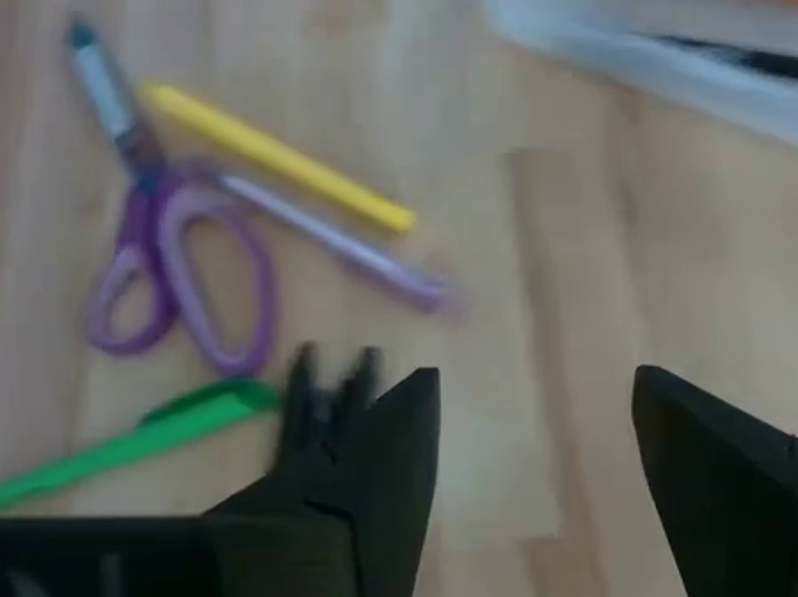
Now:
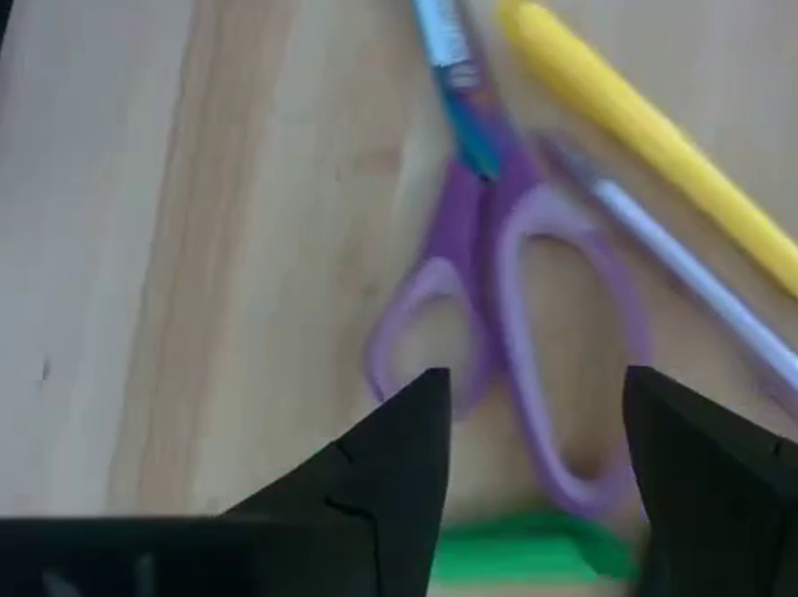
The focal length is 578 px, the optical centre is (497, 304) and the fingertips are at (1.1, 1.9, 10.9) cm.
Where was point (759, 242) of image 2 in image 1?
[322, 184]
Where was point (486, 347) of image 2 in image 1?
[160, 293]
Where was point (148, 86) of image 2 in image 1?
out of view
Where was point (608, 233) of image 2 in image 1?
[237, 206]
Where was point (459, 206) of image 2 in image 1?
[136, 213]
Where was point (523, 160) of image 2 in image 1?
[171, 175]
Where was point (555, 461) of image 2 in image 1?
[215, 348]
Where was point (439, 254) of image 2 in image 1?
[126, 243]
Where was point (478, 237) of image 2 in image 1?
[148, 225]
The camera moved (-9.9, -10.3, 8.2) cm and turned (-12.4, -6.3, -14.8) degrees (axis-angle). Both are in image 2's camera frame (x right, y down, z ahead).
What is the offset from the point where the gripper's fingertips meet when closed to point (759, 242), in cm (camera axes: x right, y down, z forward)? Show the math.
Same point in image 1: (322, 184)
Lens distortion: small
With the camera's turn undone = (322, 184) rotated by (12.4, 6.3, 14.8) degrees = (433, 15)
Disparity in x = 433 - 759 = -326 px
Pixels from centre = 433 - 497 = -64 px
Depth = (focal length * move right - pixels from centre * move ahead) / disparity = (578 * (-9.9) - (-64) * 8.2) / (-326) = (-5722.2 - (-524.8)) / (-326) = -5197.4 / (-326) = 15.9 cm
Right of the camera = (x - centre x) * depth / focal length = (759 - 497) * 15.9 / 578 = 7.2 cm
Down from the camera = (y - centre y) * depth / focal length = (242 - 304) * 15.9 / 578 = -1.7 cm
Offset = (right, down, depth) - fingertips = (7.2, -1.7, 15.9) - (1.1, 1.9, 10.9) = (6.1, -3.6, 5.0) cm
Would closing now pinch that exact spot? no
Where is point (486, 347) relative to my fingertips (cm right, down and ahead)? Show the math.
Same point in image 1: (160, 293)
Lens distortion: small
With the camera's turn undone = (160, 293) rotated by (12.4, 6.3, 14.8) degrees = (257, 93)
Disparity in y = 93 - 347 = -254 px
Pixels from centre = 93 - 304 = -211 px
Depth = (focal length * move down - pixels from centre * move ahead) / disparity = (578 * (-10.3) - (-211) * 8.2) / (-254) = (-5953.4 - (-1730.2)) / (-254) = -4223.2 / (-254) = 16.6 cm
Right of the camera = (x - centre x) * depth / focal length = (486 - 497) * 16.6 / 578 = -0.3 cm
Down from the camera = (y - centre y) * depth / focal length = (347 - 304) * 16.6 / 578 = 1.2 cm
Offset = (right, down, depth) - fingertips = (-0.3, 1.2, 16.6) - (1.1, 1.9, 10.9) = (-1.4, -0.7, 5.7) cm
Would closing now pinch that exact spot? no
